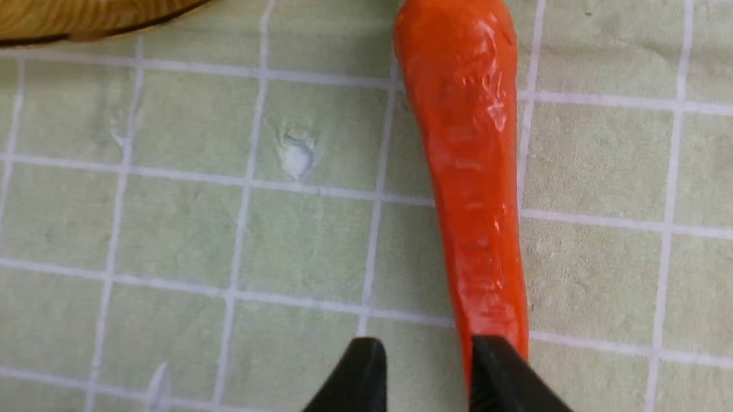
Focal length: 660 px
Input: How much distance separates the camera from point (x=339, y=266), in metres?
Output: approximately 0.235 m
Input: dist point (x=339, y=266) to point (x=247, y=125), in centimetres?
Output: approximately 6.3 cm
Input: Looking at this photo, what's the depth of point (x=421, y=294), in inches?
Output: approximately 9.0 in
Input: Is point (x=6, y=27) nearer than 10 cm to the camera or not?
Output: no
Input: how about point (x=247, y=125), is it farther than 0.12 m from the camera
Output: yes
